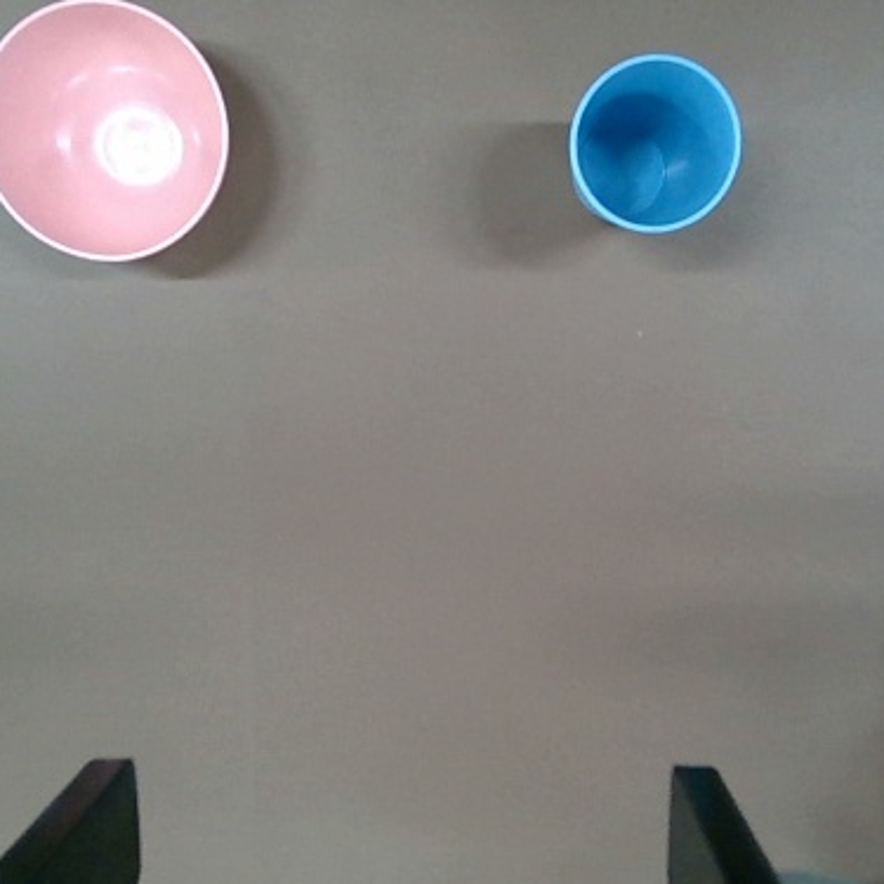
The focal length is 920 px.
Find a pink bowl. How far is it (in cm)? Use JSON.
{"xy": [102, 137], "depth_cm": 52.6}
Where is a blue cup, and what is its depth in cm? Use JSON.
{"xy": [658, 137], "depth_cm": 51.5}
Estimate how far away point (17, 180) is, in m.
0.503
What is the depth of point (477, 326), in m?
0.557
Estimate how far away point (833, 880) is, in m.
0.623
